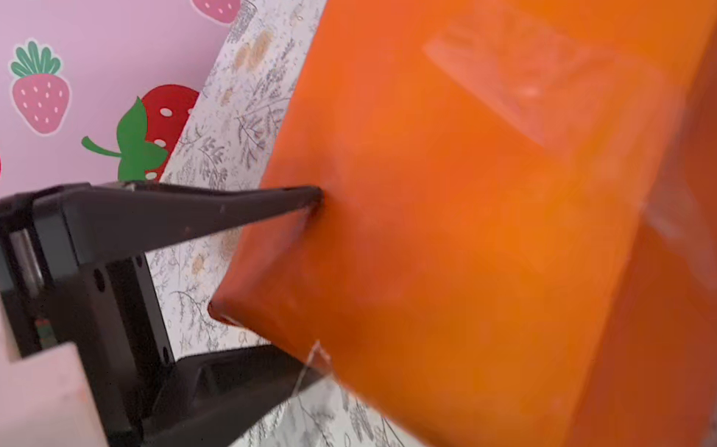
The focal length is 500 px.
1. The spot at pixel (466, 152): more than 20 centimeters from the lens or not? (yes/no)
no
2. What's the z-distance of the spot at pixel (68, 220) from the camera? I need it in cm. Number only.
12.3
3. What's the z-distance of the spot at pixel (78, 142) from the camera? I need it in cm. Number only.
57.4
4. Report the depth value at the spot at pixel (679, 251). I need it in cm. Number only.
11.3
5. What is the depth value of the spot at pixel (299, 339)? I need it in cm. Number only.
15.0
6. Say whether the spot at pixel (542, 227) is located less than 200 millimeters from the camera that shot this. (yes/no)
yes
